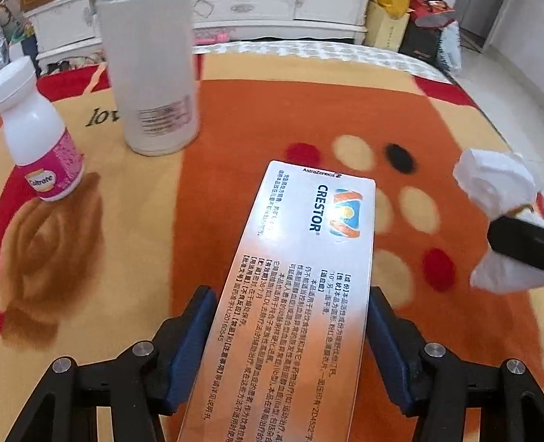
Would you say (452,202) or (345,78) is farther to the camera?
(345,78)

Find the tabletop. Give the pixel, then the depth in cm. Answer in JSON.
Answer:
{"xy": [474, 111], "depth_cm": 29.8}

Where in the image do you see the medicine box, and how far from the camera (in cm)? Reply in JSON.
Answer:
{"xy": [293, 321], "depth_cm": 9.8}

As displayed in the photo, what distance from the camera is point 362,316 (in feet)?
0.323

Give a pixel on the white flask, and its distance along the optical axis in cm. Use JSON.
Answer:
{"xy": [150, 54], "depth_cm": 14.7}

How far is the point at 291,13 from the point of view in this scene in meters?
1.289

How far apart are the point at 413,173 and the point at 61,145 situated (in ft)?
0.894

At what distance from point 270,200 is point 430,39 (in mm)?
1931

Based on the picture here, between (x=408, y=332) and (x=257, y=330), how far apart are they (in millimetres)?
50

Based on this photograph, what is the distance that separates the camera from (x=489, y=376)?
5.8cm

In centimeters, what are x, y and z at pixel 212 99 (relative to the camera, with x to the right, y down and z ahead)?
(-5.6, -11.3, 25.3)

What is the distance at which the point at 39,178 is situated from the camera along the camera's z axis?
0.530ft

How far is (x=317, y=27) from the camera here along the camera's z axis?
135.9 cm

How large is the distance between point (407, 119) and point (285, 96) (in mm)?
125

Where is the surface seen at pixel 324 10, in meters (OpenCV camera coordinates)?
(0.270, -1.147, 1.279)

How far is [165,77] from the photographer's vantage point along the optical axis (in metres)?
0.166

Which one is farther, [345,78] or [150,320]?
[345,78]

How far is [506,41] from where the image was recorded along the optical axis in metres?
1.891

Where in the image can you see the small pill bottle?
(37,135)

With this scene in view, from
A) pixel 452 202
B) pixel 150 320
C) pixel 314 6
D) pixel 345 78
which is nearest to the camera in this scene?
pixel 150 320

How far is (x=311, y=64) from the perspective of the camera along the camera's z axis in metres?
0.304
